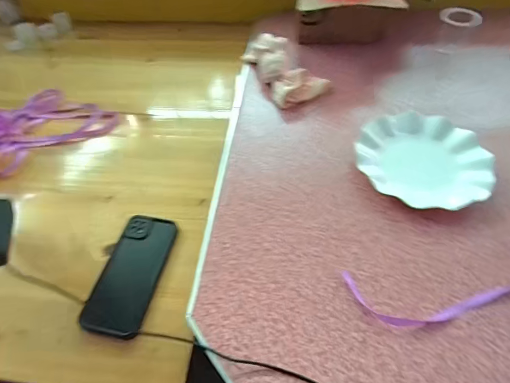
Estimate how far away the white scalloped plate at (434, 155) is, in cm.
48.6
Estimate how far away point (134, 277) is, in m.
0.43
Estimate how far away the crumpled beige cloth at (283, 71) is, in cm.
63.3
